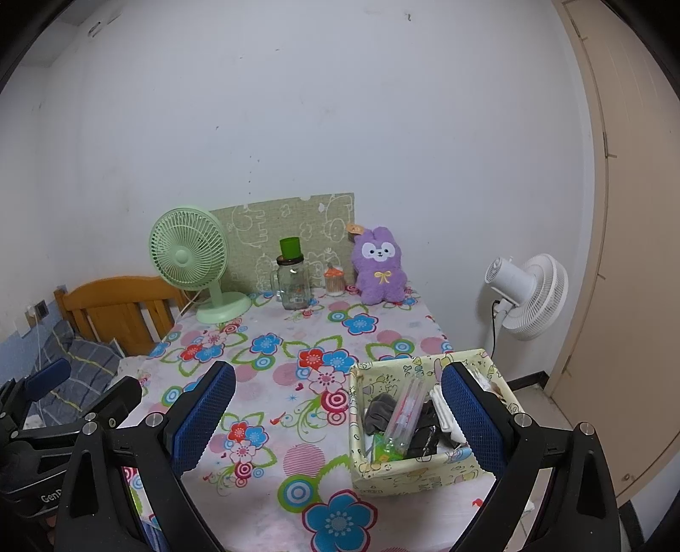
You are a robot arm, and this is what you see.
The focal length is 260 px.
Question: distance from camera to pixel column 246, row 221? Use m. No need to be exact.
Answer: About 0.73 m

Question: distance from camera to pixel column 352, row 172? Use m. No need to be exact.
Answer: About 0.69 m

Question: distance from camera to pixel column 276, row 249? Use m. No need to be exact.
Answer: About 0.77 m

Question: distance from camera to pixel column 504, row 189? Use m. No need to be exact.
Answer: About 0.70 m

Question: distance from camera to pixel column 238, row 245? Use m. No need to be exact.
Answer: About 0.76 m

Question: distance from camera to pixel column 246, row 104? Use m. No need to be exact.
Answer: About 0.58 m

